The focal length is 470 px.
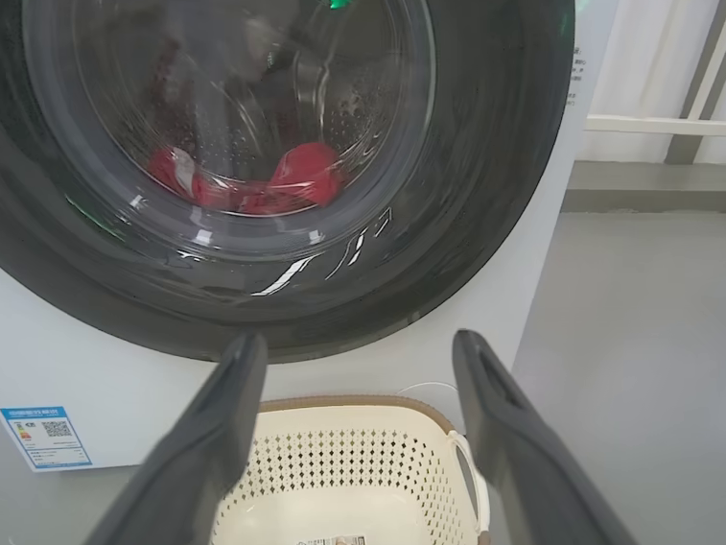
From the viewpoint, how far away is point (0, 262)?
15.49 inches

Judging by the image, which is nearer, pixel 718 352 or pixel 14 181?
pixel 14 181

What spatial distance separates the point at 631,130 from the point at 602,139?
0.567 feet

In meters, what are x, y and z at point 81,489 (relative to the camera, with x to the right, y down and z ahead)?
(-0.358, 0.278, 0.585)

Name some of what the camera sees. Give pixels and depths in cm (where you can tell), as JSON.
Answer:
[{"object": "basket", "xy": [336, 449], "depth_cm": 56.7}, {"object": "door glass", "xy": [296, 176]}]

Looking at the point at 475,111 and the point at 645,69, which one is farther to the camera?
the point at 645,69

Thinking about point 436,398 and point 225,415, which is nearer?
point 225,415

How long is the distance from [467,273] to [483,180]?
0.087m

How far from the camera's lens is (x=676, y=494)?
0.607 metres

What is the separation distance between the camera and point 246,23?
39.6cm

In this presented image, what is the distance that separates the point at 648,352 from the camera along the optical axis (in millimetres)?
864

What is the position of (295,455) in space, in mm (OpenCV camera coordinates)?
(-81, 224, 564)

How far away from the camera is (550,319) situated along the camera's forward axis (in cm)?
94.5

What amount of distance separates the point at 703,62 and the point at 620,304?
943 millimetres

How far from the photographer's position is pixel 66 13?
35.9cm

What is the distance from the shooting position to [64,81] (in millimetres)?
381

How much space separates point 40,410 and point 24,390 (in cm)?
3.3

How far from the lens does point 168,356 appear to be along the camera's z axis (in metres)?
0.501
